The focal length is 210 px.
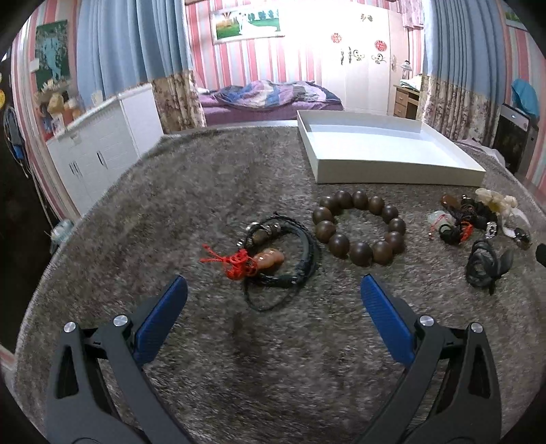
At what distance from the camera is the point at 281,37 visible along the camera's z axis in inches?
107.46

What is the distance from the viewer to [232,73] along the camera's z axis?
327.7 cm

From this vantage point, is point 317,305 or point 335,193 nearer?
point 317,305

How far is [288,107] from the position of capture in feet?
6.270

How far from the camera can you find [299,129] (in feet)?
1.267

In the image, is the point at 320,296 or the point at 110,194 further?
the point at 110,194

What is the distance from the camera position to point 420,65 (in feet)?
6.881

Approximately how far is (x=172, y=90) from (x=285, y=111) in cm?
114.3

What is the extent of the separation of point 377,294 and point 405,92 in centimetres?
313.3

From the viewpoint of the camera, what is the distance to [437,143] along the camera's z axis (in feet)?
1.125

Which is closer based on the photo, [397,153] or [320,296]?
[320,296]

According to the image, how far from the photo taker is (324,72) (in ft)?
9.093

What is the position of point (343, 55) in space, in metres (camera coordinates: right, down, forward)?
(1.139, -2.592, 2.505)

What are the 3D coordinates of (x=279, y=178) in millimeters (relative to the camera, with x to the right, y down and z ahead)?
(9, -50, 268)

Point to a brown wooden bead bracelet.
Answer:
[358, 227]

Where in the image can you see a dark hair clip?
(488, 265)

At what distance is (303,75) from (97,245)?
4.097 meters

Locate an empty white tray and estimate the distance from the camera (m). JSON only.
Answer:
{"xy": [392, 150], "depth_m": 0.327}

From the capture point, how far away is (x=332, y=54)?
253.3 centimetres

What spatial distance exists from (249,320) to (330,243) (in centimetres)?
9.0
